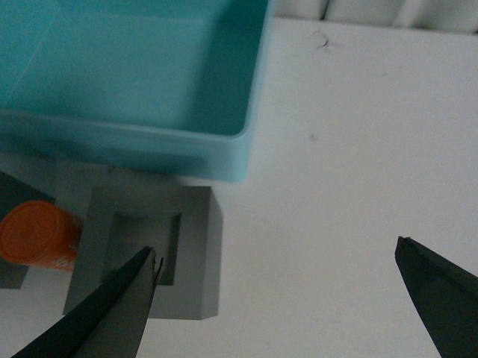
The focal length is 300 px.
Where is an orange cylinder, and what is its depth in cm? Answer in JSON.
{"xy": [40, 234], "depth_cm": 20.9}
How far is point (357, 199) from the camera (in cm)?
29.3
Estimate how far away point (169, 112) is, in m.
0.342
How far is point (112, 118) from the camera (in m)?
0.345
